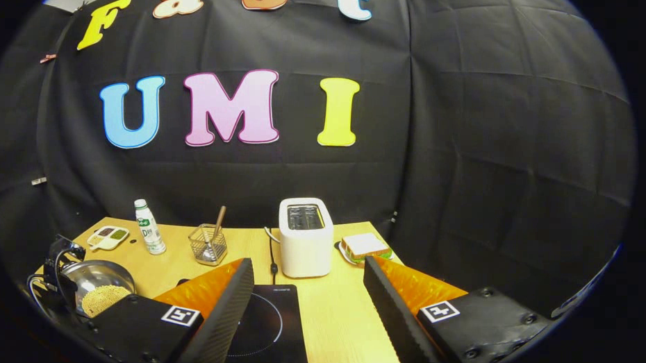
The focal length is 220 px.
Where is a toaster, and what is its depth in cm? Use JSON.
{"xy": [305, 237], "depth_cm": 46.6}
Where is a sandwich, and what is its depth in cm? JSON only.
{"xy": [364, 247], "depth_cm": 55.6}
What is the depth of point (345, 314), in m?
0.363
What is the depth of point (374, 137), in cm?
94.2
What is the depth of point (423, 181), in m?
0.912
